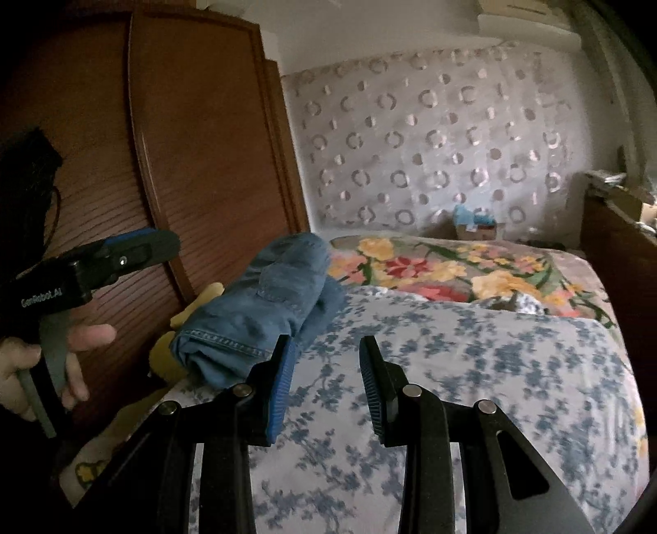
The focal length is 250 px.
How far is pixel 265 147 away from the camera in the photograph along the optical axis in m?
1.067

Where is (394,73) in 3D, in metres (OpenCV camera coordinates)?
(0.490, -1.508, 1.352)

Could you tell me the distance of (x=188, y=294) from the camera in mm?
804

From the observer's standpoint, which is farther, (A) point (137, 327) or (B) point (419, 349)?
(A) point (137, 327)

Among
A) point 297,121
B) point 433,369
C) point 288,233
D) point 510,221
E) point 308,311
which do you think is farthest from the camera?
point 297,121

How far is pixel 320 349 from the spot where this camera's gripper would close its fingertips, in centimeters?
25.9

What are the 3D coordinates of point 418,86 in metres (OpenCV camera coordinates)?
(0.645, -1.382, 1.340)

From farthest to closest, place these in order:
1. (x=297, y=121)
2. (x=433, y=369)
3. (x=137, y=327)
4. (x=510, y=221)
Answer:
(x=297, y=121) > (x=510, y=221) > (x=137, y=327) > (x=433, y=369)

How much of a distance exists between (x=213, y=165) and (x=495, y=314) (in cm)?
99.2

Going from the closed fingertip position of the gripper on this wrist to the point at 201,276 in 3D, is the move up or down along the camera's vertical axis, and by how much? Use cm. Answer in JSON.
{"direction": "up", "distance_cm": 5.6}

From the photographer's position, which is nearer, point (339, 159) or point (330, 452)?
point (330, 452)

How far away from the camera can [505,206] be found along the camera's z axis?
1.479 meters

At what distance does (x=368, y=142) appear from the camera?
1733 millimetres

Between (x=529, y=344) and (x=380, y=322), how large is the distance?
249 millimetres

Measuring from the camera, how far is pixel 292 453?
21.8cm

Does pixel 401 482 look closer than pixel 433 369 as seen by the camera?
Yes

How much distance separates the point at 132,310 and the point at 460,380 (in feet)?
2.791

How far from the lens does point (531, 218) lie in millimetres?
1393

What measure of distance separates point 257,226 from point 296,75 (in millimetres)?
1625

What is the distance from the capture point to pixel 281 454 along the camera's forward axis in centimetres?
21.8

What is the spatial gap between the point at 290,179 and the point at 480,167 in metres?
1.327

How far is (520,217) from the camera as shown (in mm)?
1445

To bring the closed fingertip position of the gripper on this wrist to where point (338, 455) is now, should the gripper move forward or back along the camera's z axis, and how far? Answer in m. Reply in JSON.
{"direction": "forward", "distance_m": 0.081}

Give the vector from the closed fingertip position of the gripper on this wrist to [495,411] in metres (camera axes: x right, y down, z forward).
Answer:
(0.054, 0.006, -0.066)

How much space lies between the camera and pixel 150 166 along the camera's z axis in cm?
61.0

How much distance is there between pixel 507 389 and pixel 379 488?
19.8 cm

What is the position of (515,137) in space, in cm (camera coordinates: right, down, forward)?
(130.0, -99.3, 119.7)
